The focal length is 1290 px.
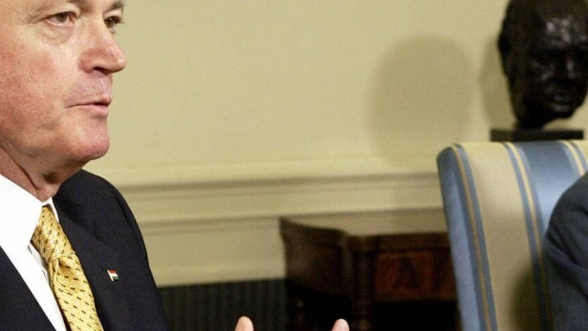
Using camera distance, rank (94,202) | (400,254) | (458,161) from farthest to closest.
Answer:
(400,254) → (458,161) → (94,202)

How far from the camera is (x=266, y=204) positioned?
3.75 metres

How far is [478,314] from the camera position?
232 centimetres

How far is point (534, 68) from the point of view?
324 cm

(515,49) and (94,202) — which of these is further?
(515,49)

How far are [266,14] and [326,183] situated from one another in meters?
0.52

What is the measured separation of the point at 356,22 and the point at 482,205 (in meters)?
1.55

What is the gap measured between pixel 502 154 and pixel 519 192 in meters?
0.09

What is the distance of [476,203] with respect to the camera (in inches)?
92.5

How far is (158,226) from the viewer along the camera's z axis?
3691 mm

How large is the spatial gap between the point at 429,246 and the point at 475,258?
2.57ft

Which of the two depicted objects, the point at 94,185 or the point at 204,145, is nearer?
the point at 94,185

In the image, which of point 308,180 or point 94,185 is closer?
point 94,185

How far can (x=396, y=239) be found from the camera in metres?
3.11

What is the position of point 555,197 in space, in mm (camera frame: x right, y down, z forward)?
(493, 60, 2400)

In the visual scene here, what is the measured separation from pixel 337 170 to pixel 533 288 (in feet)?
4.89

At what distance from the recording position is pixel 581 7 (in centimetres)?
322

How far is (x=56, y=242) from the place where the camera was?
1.60m

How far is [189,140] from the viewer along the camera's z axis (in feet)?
12.2

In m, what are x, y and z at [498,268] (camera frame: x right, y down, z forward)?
(0.37, 0.19, 2.33)

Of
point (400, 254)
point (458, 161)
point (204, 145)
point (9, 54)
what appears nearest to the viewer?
point (9, 54)

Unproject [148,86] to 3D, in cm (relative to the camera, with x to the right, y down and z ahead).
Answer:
(-41, -22, 368)

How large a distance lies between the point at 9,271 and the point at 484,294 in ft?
3.52
